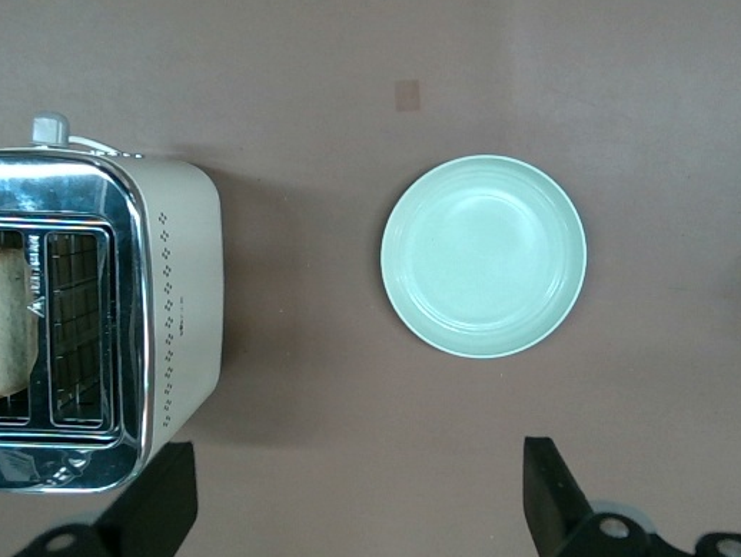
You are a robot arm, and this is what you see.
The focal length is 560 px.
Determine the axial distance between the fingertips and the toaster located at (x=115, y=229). 21.7 centimetres
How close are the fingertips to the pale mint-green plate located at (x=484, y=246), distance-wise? 40.3 centimetres
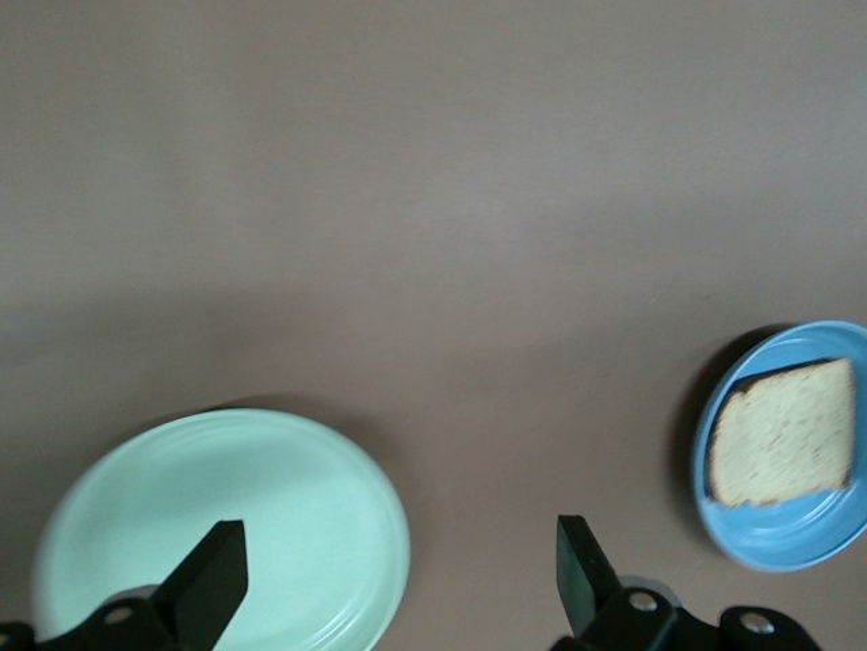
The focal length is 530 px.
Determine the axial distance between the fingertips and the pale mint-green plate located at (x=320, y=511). 16.1 centimetres
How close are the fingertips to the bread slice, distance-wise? 36.8 centimetres
